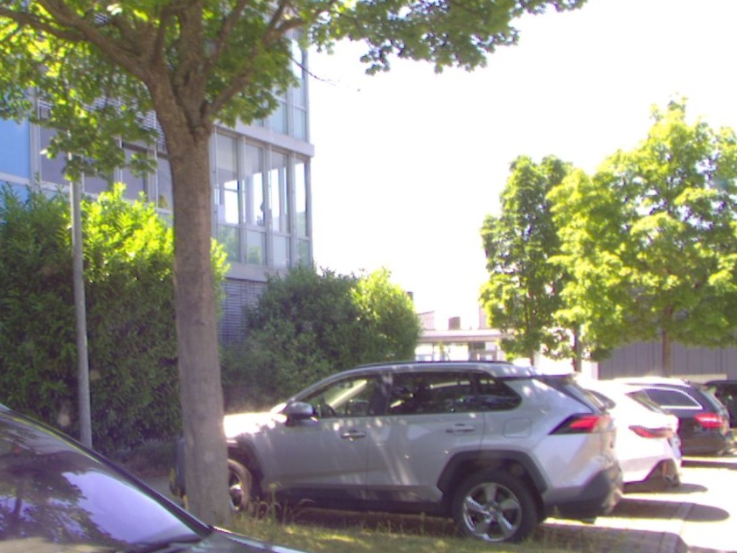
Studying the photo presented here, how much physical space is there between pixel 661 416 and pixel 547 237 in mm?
19153

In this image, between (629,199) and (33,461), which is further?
(629,199)

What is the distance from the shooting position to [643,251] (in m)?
24.1

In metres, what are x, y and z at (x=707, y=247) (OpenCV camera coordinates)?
(8.13, -0.58, 23.85)

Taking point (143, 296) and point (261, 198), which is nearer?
point (143, 296)

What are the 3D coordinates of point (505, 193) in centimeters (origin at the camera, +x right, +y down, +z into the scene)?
(426, -253, 3038)

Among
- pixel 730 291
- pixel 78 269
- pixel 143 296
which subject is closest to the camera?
pixel 78 269

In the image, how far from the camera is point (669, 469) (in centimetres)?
1036

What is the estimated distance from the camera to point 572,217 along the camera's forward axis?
86.8 feet

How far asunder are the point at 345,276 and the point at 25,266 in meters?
10.2

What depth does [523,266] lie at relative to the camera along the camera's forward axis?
2921 cm

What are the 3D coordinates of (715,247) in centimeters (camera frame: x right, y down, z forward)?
(880, -60, 2526)

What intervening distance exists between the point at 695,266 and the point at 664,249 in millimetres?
4541

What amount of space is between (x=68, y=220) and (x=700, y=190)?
17.4 metres

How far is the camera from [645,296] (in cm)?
2594

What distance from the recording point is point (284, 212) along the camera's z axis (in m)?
26.3

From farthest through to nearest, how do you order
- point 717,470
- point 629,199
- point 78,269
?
1. point 629,199
2. point 717,470
3. point 78,269

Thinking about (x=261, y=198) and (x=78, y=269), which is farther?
(x=261, y=198)

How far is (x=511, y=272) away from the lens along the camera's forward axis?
3045 centimetres

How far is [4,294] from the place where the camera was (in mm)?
10888

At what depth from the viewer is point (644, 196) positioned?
24.6m

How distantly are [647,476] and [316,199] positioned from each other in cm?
1664

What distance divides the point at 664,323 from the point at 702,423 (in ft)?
27.9
